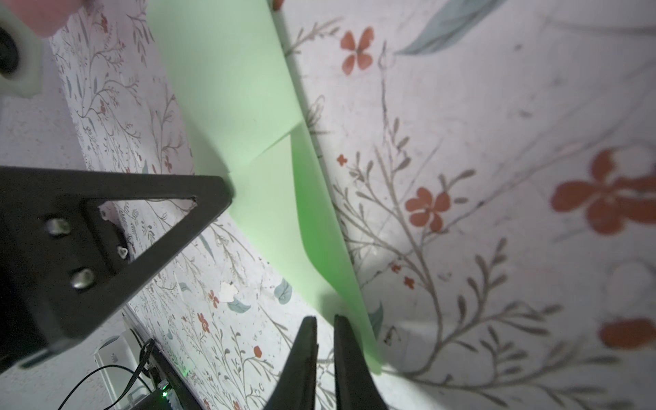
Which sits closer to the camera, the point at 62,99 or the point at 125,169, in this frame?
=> point at 125,169
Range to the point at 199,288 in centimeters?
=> 19.2
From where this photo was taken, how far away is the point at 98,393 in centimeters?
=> 44.1
